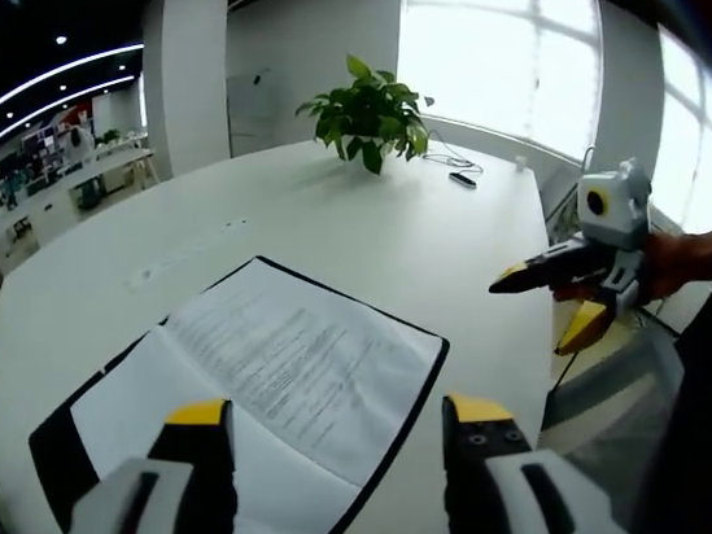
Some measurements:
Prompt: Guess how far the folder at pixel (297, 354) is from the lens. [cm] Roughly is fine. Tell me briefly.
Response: 27 centimeters, roughly.

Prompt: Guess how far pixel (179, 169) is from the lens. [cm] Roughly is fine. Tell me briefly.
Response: 220 centimeters, roughly.

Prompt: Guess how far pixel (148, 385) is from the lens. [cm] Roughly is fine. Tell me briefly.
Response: 21 centimeters, roughly.

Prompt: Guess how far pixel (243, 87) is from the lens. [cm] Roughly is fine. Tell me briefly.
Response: 264 centimeters, roughly.

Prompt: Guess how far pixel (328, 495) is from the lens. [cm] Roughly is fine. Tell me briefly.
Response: 16 centimeters, roughly.

